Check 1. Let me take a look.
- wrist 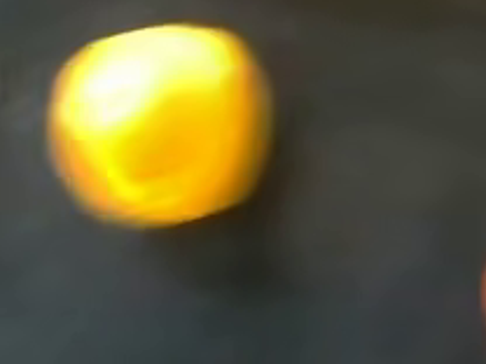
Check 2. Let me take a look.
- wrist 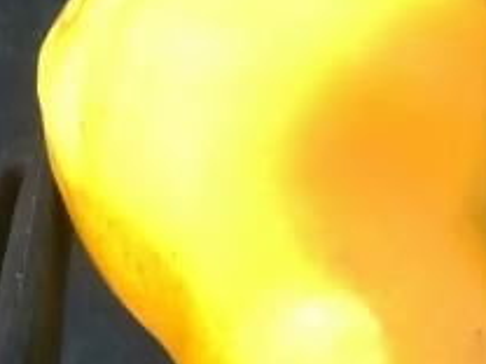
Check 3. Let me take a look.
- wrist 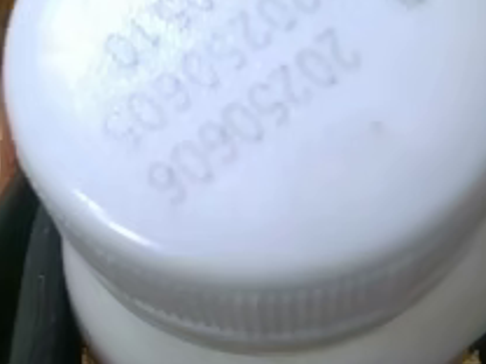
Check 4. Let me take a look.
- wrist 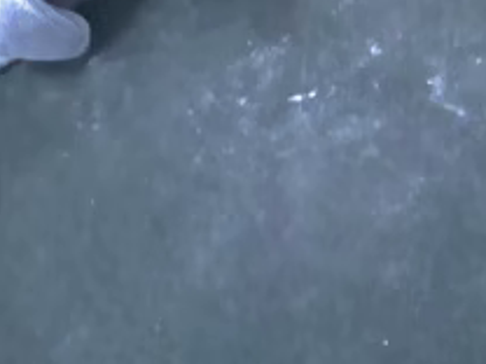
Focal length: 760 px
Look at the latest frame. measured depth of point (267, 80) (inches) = 13.0
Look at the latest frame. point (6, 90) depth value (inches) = 14.6
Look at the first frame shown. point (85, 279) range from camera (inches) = 11.8
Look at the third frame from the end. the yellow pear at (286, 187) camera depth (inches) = 3.3
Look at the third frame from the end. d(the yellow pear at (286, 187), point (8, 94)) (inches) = 2.8
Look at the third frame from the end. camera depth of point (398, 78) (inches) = 3.5
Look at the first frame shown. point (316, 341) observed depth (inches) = 10.7
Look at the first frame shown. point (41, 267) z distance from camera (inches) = 12.0
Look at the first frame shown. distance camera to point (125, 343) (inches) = 11.3
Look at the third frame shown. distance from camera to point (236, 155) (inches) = 2.8
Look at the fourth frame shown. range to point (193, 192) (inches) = 12.3
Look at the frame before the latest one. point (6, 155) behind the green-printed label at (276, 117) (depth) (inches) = 4.5
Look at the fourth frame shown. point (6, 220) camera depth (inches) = 13.2
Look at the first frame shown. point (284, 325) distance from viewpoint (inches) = 10.9
